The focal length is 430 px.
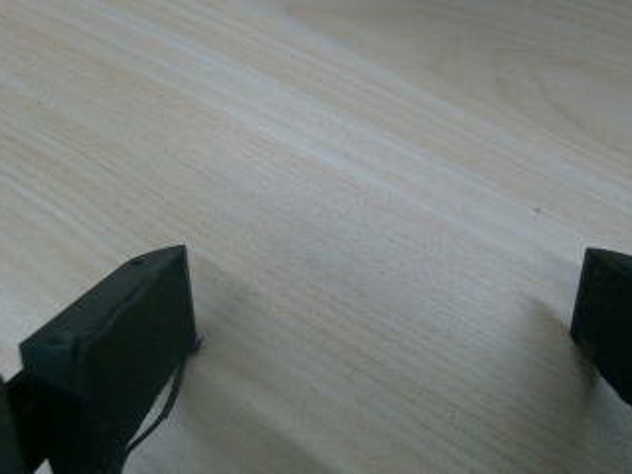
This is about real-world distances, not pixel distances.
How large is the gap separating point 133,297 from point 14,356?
0.054 metres

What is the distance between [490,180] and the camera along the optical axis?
116 millimetres

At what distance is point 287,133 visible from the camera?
0.127m

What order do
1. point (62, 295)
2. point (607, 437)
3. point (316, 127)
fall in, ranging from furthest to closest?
point (316, 127) > point (62, 295) > point (607, 437)

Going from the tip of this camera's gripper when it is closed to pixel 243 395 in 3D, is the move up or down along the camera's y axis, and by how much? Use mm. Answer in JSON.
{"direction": "down", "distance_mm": 28}

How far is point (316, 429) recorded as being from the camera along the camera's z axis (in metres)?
0.089

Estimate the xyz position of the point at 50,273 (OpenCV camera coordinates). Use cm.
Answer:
(-6.5, 0.9, 11.0)

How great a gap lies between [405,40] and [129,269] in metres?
0.118

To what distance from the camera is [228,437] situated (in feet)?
0.292

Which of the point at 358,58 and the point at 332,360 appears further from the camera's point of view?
the point at 358,58

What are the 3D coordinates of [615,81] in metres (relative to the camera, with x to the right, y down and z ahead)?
(0.096, -0.050, 0.130)

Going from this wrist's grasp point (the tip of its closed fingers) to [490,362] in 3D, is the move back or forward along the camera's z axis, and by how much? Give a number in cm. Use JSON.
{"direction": "back", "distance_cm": 1.9}

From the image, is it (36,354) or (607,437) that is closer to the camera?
(36,354)

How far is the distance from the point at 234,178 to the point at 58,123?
2.34 inches

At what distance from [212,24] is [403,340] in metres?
0.126

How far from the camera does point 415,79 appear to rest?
13.5 centimetres

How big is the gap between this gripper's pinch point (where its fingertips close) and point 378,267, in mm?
6

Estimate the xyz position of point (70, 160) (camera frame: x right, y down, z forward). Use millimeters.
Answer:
(-70, -22, 127)

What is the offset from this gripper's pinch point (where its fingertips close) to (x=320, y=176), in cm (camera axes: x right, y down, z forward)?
(-1.5, -2.3, 0.8)

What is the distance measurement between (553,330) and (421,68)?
90mm

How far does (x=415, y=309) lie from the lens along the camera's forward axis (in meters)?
0.100

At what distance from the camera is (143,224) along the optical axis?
0.115 meters

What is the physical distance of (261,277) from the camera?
10.6cm

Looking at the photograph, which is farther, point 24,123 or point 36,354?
point 24,123

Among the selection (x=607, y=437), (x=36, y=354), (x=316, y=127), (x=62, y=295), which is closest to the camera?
(x=36, y=354)

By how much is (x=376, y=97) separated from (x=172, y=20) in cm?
8.0

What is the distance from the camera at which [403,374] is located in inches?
3.65
